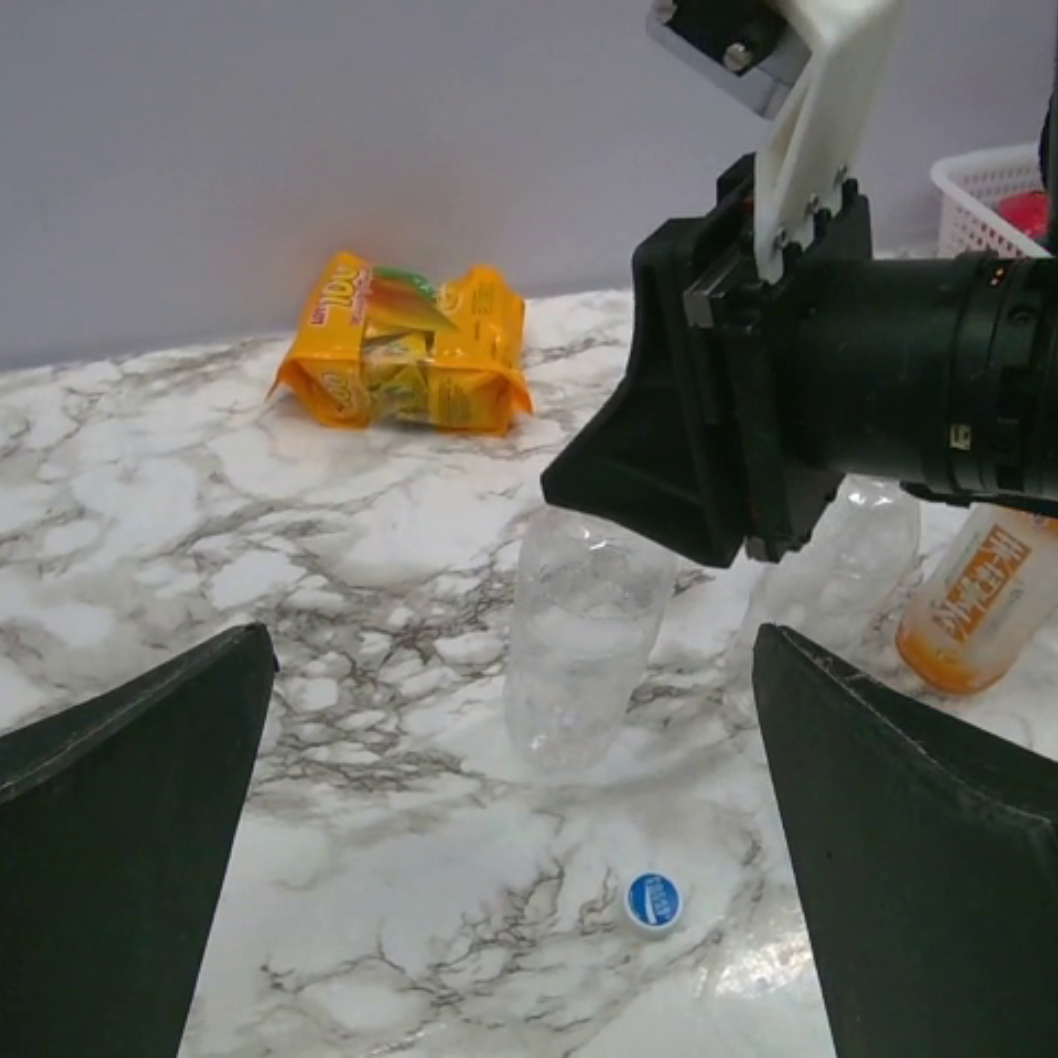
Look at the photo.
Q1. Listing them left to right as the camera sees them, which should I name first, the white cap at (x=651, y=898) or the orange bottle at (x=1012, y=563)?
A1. the white cap

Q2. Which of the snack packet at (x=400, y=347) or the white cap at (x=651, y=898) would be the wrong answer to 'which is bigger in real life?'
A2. the white cap

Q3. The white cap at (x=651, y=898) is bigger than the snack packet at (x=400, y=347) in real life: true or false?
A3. false

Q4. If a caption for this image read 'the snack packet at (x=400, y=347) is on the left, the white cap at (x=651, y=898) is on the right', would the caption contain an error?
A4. no

